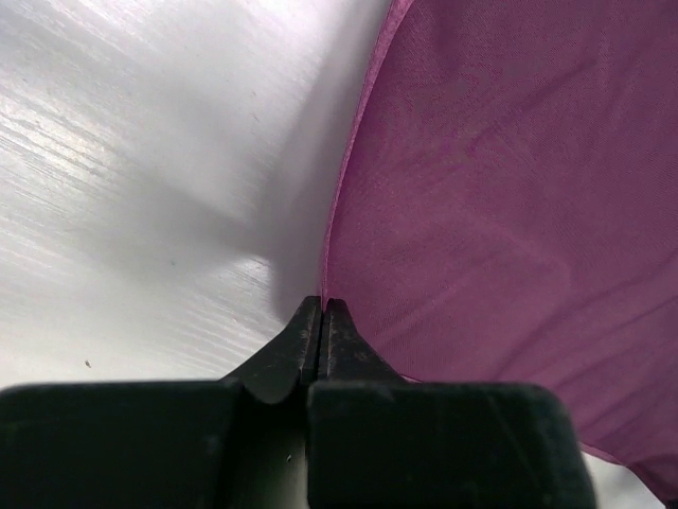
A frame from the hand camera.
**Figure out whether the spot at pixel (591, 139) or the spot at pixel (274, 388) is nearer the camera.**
The spot at pixel (274, 388) sits closer.

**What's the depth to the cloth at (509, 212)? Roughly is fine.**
Estimated at 183 mm.

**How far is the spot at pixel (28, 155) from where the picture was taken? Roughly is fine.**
The camera is 124 mm from the spot at pixel (28, 155).

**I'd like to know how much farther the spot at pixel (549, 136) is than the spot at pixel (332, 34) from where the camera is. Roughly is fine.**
35 mm, approximately.

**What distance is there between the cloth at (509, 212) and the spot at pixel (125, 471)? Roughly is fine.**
They're about 181 mm apart.

